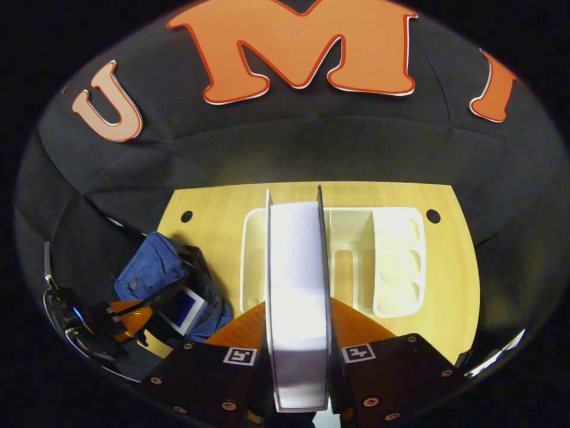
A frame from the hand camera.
From the viewpoint of this photo, the book near (296, 285) is 11.2 cm away.
From the viewpoint of this photo, point (373, 233) is 31.8 cm away.
From the viewpoint of this photo, the schoolbag near (154, 270) is 41.8 cm away.
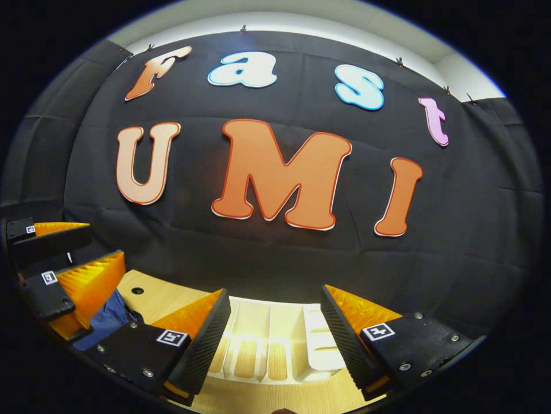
From the viewpoint of this photo, point (361, 129) is 45.9 cm away.
From the viewpoint of this photo, the white bookshelf near (272, 339) is 38.6 cm away.
From the viewpoint of this photo, point (331, 228) is 50.4 cm away.
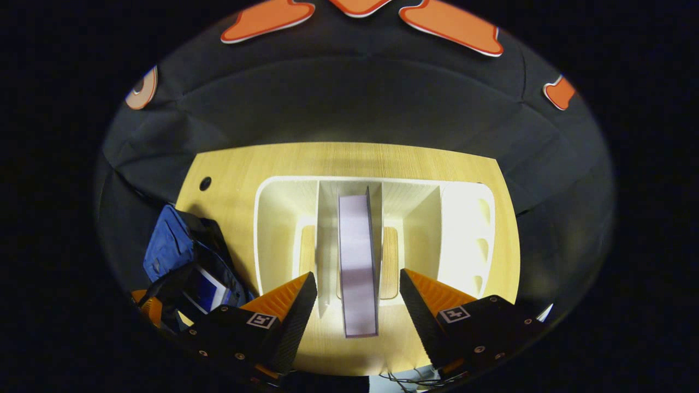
From the viewpoint of this photo, point (466, 267) is 19.6 cm away.
From the viewpoint of this photo, the bookshelf near (284, 218) is 30.9 cm away.
From the viewpoint of this photo, point (449, 184) is 20.8 cm away.
